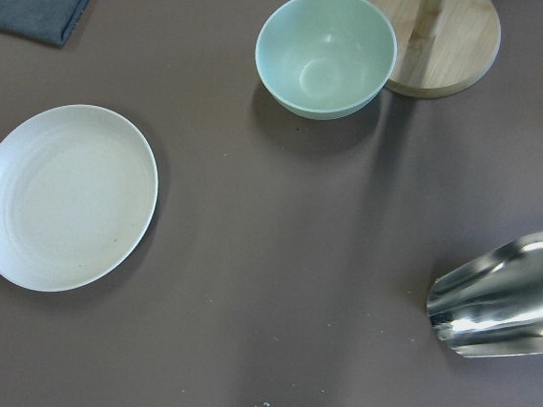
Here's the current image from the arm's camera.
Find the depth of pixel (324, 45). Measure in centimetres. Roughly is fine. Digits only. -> 47
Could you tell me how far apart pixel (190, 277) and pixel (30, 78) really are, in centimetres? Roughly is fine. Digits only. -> 32
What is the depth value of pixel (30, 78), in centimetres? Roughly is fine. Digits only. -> 53
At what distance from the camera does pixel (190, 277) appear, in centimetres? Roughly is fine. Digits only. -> 44
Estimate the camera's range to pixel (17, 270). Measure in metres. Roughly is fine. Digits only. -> 0.45
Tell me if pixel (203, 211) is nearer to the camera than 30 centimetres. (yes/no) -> No
